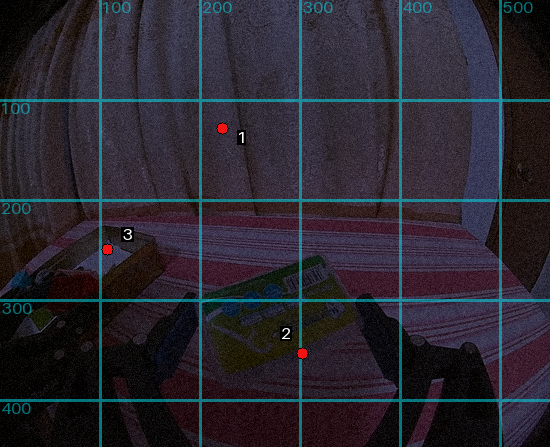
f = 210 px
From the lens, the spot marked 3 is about 31.9 cm away.
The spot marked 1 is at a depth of 36.1 cm.
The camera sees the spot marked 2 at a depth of 8.4 cm.
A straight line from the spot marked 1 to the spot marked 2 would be 39.9 cm long.
